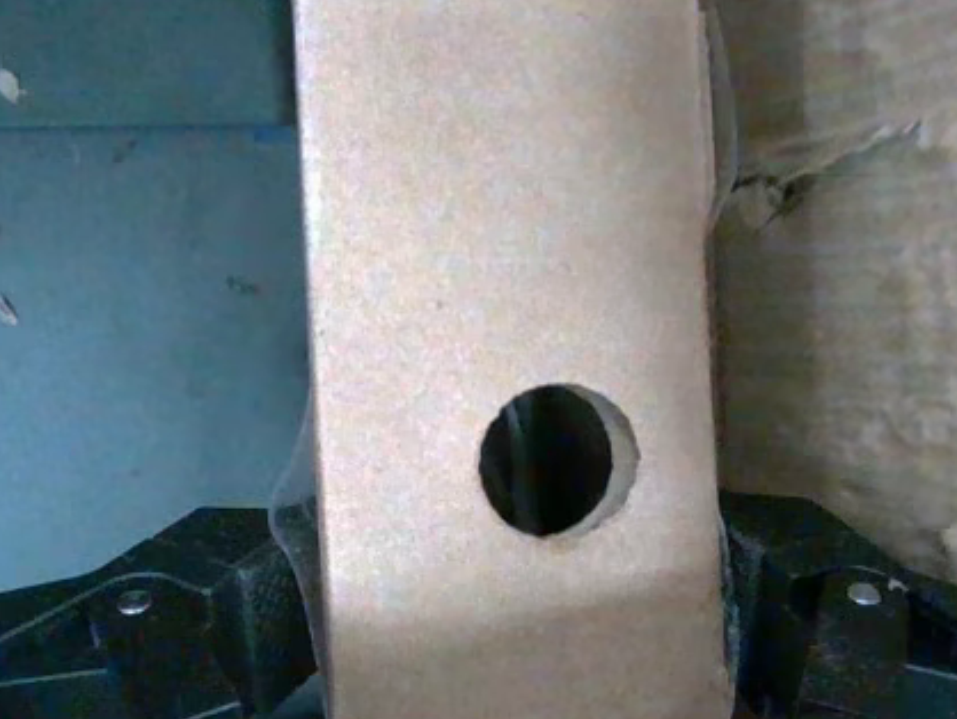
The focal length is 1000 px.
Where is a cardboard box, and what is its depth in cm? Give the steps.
Pixel: (504, 282)
Edge pixels: (314, 393), (708, 378)
Span in the image = √((708 - 314)² + (393 - 378)²) = 394 px
Actual span ≈ 4.9 cm
Depth = focal length · actual span / span in the image = 1000 · 4.9 / 394 = 12.4 cm
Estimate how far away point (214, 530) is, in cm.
13.1
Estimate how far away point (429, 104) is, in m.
0.12
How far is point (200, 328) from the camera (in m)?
0.27
